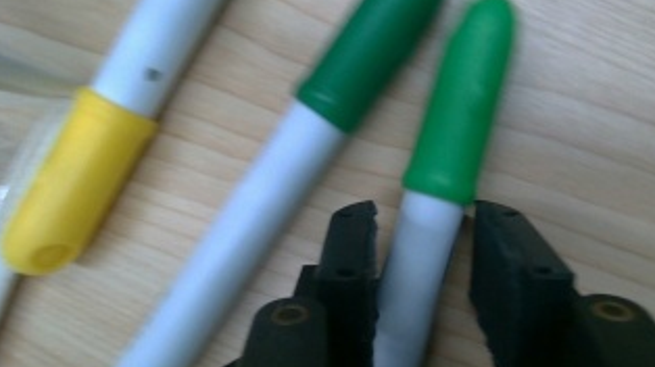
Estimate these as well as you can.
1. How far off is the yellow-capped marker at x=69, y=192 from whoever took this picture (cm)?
~10.6 centimetres
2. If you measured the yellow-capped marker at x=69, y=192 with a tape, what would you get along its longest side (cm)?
~4.6 centimetres
